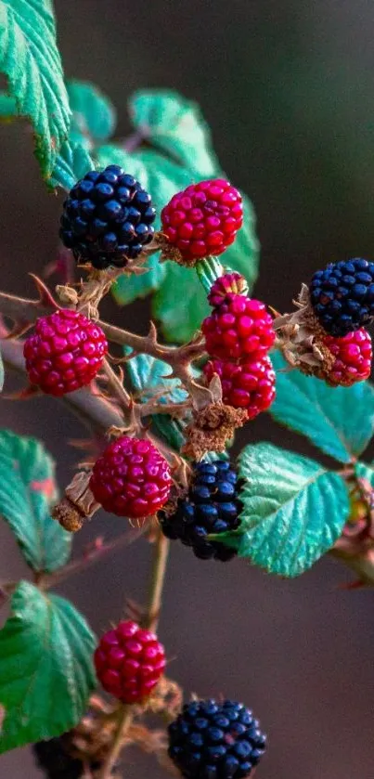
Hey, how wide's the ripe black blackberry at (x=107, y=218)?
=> Approx. 0.018 m.
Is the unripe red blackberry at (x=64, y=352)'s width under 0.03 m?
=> Yes.
